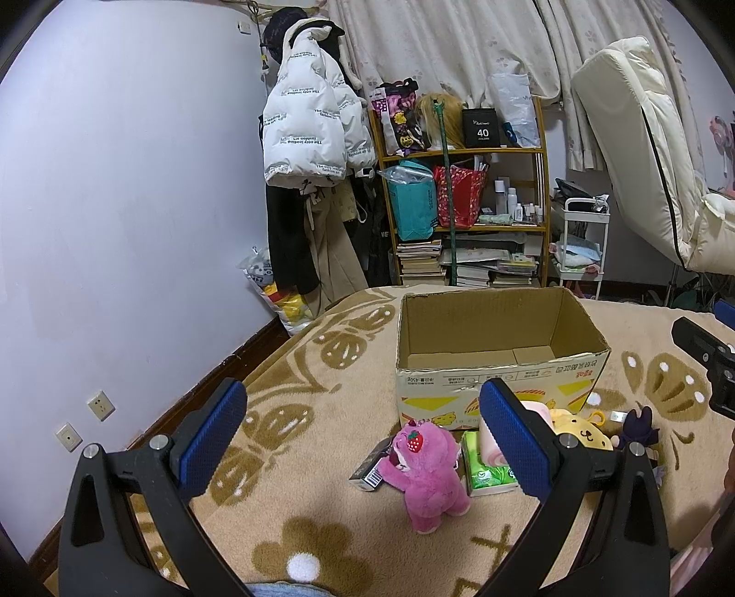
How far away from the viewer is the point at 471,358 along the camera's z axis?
0.401 meters

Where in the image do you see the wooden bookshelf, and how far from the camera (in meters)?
[490,228], 1.058 meters

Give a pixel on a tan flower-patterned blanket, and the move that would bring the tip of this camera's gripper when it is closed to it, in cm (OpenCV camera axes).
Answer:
[321,413], offset (-5.9, 12.6, 24.3)

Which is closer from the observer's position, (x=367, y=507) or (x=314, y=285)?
(x=367, y=507)

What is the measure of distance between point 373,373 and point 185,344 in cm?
93.3

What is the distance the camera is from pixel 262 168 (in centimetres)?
122.1

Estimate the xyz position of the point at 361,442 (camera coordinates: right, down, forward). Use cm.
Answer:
(-0.2, 17.6, 31.7)

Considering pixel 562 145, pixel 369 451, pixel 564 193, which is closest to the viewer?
pixel 369 451

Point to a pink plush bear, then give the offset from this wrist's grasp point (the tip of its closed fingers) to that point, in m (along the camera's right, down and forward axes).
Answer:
[424, 473], offset (0.054, 0.119, 0.082)

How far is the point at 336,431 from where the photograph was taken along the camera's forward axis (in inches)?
13.32

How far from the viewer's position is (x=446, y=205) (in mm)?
1075

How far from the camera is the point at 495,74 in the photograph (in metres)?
0.763

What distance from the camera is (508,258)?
1113 millimetres

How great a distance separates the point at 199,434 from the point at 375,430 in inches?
11.77

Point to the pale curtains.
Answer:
(459,41)

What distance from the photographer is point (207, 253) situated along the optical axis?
41.32 inches

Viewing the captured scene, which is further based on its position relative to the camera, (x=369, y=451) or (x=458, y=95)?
(x=458, y=95)

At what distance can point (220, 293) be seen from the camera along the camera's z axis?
1125 millimetres

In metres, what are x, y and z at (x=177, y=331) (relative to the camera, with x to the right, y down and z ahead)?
(-0.743, 0.128, 0.955)

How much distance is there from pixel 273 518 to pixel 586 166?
1.450 metres

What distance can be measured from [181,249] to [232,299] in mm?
338

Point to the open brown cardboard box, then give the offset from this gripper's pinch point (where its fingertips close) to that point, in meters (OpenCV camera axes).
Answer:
(496, 340), offset (0.202, 0.026, 0.261)
